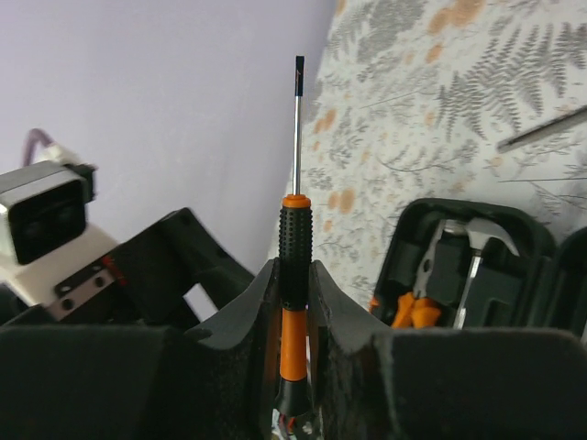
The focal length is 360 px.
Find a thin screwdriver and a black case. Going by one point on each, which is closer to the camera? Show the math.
Thin screwdriver: at (292, 402), depth ~ 15.1 cm
Black case: at (533, 289), depth ~ 22.1 cm
Comparison: 15.1 < 22.1
Closer: thin screwdriver
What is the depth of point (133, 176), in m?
0.680
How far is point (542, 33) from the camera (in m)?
0.286
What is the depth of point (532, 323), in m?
0.219
